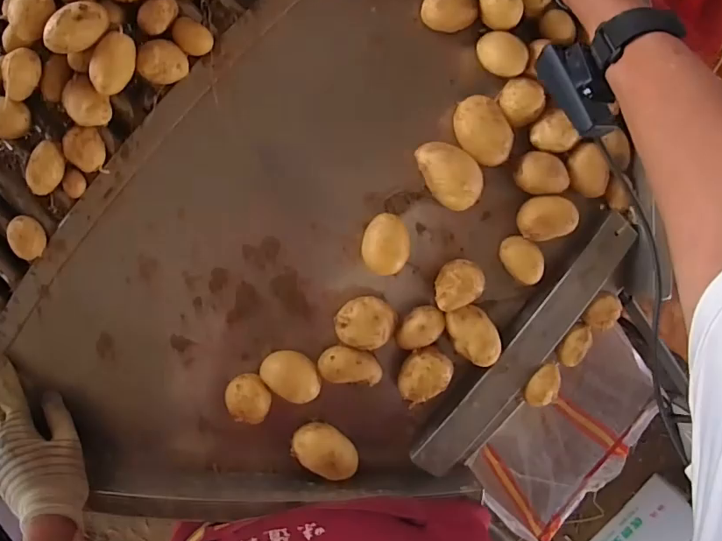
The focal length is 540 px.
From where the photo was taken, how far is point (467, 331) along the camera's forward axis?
0.445 metres

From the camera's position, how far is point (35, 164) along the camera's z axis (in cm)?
36.6

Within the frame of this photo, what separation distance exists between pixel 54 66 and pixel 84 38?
55 millimetres

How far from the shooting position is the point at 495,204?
0.465m

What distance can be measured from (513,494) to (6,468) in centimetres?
63.6

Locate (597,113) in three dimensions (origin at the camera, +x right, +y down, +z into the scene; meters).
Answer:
(0.156, -0.105, 0.321)

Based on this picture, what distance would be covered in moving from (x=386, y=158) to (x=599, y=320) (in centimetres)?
24.7

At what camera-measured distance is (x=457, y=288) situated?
1.432 ft

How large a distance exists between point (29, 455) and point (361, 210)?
353mm

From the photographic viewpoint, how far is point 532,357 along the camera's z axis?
1.524 feet

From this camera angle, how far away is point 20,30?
323 mm

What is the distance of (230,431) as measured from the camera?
0.468m

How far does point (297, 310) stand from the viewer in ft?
1.499

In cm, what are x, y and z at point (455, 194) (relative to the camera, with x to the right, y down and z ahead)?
(7.5, -6.1, 41.9)

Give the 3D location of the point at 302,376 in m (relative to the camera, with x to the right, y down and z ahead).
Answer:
(-0.047, 0.085, 0.427)

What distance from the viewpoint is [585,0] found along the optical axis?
307 mm

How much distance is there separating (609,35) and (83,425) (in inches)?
21.04

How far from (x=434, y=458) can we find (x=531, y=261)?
20.0 cm
